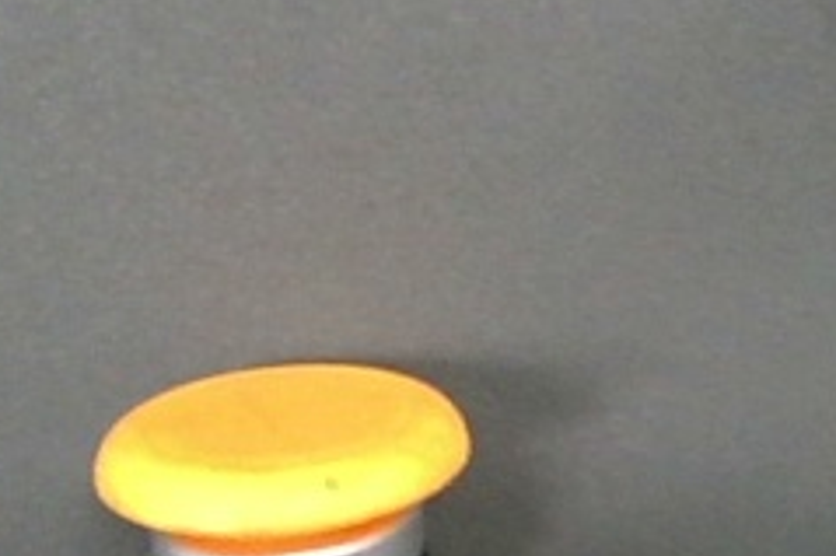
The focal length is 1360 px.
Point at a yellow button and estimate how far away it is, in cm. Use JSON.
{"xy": [292, 452], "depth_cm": 13.5}
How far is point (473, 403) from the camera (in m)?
0.162
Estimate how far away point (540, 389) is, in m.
0.162
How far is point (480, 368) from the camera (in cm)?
16.1
